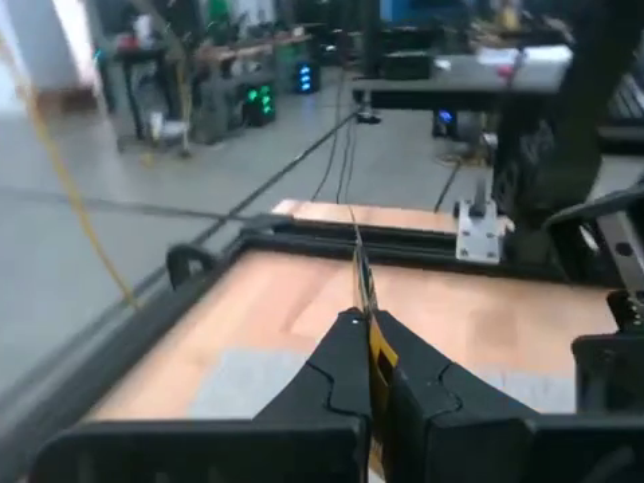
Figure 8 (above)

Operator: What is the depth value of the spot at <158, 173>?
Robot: 3.77 meters
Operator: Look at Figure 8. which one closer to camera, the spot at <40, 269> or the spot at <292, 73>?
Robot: the spot at <40, 269>
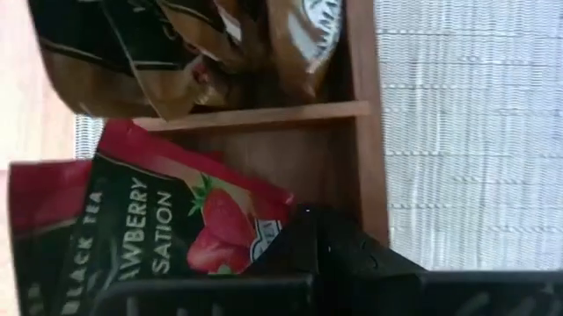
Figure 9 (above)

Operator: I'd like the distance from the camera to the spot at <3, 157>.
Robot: 0.12 meters
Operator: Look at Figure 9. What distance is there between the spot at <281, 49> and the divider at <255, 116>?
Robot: 0.02 meters
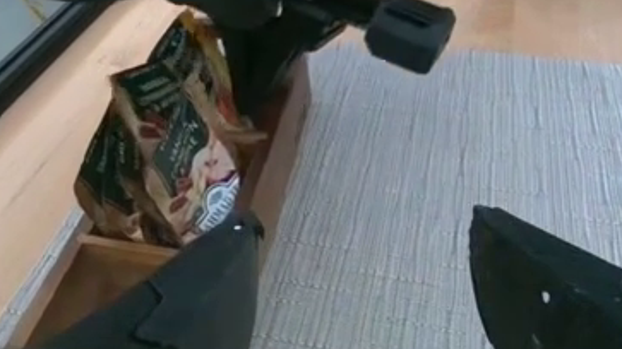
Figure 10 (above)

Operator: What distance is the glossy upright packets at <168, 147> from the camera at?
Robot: 0.24 meters
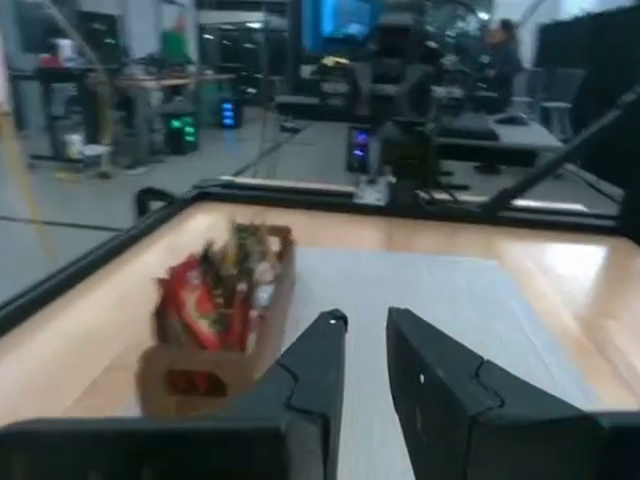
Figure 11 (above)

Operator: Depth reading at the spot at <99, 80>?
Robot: 3.97 meters
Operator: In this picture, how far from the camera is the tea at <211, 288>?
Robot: 0.32 meters
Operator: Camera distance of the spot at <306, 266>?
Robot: 0.54 meters
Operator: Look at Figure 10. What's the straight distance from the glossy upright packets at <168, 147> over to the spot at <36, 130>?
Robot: 0.19 meters
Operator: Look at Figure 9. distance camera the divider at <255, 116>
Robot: 0.08 meters
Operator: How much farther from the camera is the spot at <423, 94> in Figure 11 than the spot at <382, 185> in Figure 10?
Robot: 0.19 meters
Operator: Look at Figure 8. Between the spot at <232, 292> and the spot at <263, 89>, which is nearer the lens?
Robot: the spot at <232, 292>
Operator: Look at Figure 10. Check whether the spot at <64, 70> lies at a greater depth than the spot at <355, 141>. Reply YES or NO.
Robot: YES
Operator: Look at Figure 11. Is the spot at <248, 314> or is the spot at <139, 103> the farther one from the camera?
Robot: the spot at <139, 103>
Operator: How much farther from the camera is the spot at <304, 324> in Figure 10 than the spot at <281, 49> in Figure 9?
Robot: 0.20 meters
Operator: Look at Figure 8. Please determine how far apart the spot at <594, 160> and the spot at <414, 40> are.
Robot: 0.70 meters
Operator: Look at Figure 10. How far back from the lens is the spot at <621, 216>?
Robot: 0.30 meters
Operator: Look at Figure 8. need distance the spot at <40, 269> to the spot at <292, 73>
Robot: 3.48 meters
